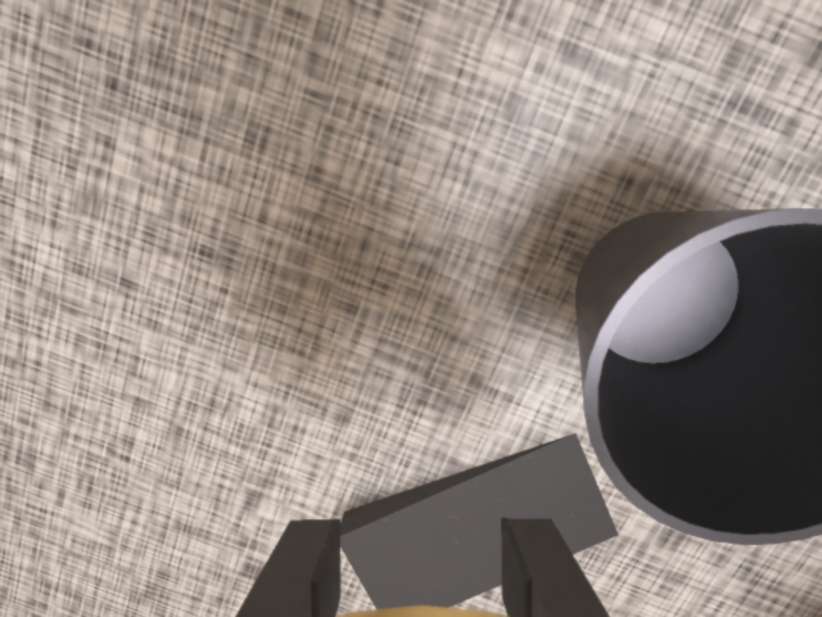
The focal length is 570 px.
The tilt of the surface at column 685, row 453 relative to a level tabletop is 81 deg.
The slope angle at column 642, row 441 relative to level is 81 deg.
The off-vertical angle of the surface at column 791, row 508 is 9 deg.
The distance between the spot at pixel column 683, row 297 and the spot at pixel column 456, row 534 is 125 mm.
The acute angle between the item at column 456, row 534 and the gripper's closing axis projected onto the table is 24 deg.
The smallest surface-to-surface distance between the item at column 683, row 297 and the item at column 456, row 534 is 33 mm.
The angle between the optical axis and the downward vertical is 18 deg.
